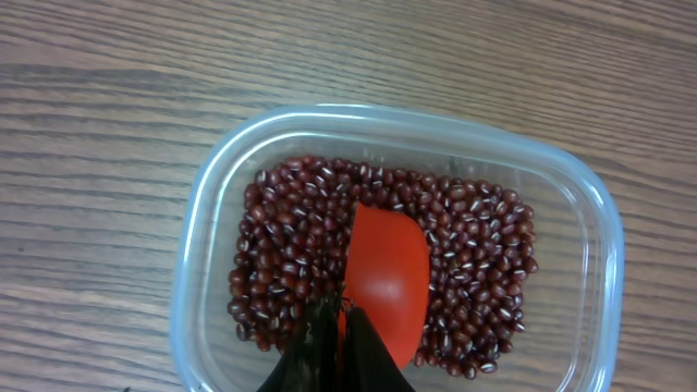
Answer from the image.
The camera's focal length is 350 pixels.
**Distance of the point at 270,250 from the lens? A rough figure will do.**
Roughly 6 inches

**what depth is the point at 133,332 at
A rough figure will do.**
Roughly 7 inches

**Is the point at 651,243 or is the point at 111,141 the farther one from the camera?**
The point at 651,243

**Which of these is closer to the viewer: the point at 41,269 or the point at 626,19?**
The point at 41,269

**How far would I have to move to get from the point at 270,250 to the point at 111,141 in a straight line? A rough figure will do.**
Roughly 4 inches

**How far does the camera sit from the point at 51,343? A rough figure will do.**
Roughly 7 inches

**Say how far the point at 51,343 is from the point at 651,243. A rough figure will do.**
Roughly 13 inches

